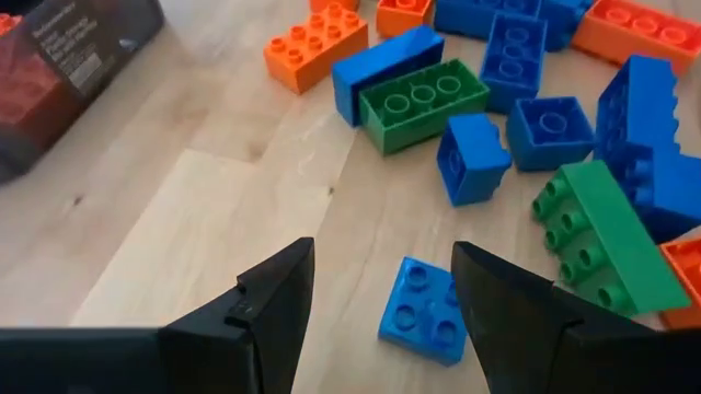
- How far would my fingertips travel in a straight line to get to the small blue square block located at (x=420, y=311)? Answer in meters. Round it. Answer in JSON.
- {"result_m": 0.05}
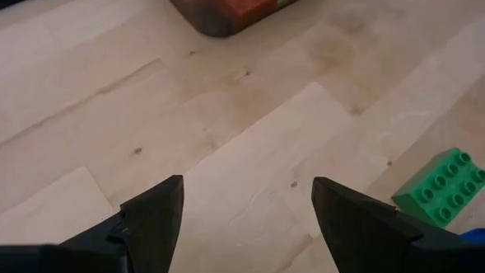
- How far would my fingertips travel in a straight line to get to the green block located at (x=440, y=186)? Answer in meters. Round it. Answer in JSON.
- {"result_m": 0.17}
